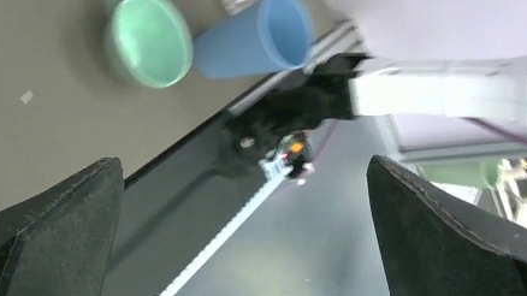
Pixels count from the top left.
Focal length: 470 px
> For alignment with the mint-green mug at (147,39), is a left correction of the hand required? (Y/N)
Y
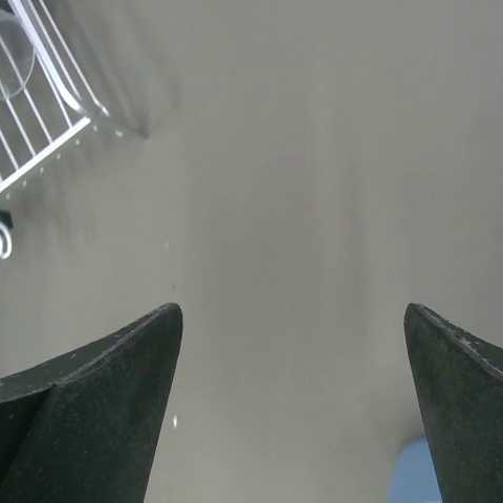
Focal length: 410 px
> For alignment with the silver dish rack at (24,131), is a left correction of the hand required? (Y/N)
Y
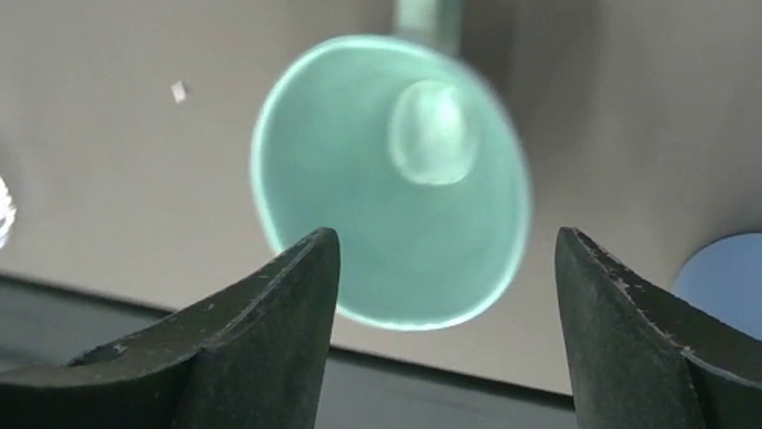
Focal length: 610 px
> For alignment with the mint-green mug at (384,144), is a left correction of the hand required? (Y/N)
Y
